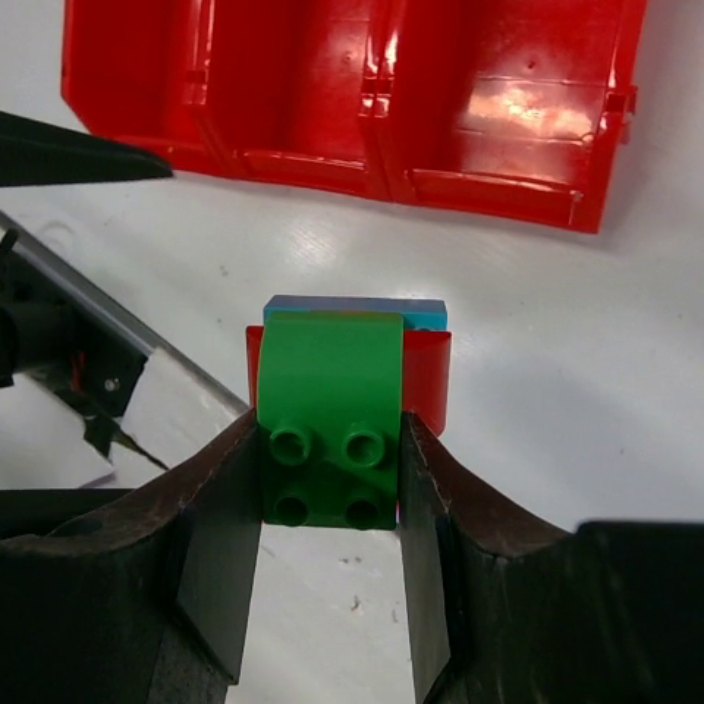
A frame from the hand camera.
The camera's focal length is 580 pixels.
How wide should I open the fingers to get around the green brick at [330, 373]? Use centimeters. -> 3.2 centimeters
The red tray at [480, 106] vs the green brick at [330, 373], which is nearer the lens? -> The green brick
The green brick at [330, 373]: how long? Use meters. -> 0.051 meters
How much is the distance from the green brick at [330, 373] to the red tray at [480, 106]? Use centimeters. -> 27.5 centimeters
